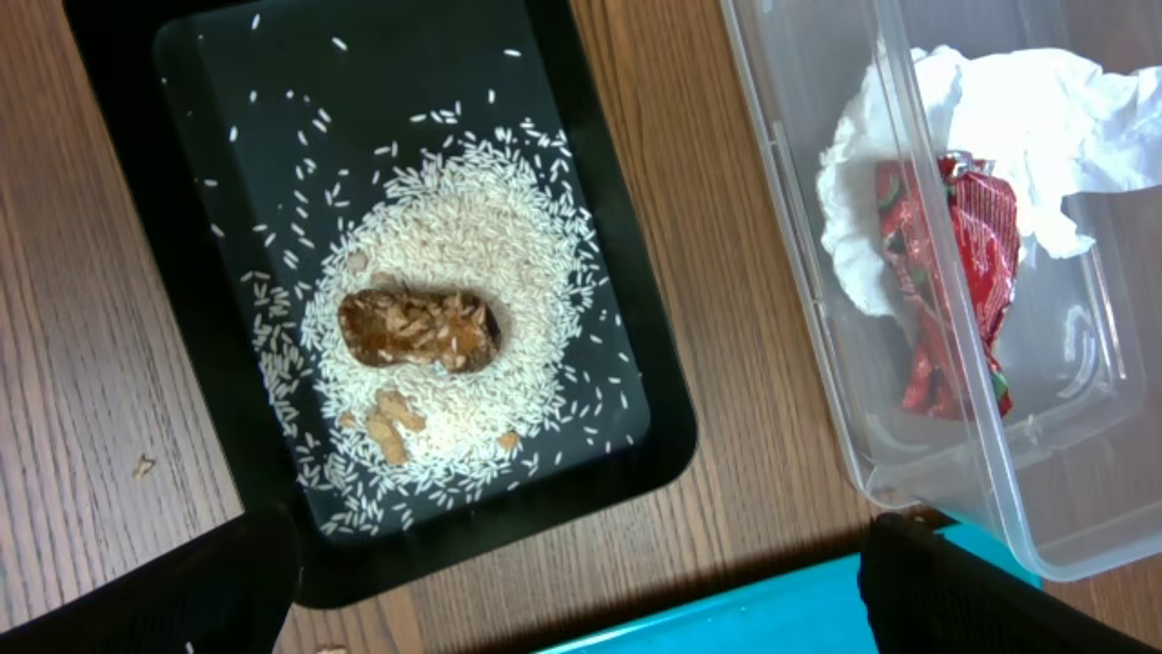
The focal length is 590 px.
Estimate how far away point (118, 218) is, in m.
0.254
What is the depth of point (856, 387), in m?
0.311
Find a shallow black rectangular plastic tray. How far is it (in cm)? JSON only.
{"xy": [131, 33], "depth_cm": 24.5}
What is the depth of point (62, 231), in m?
0.250
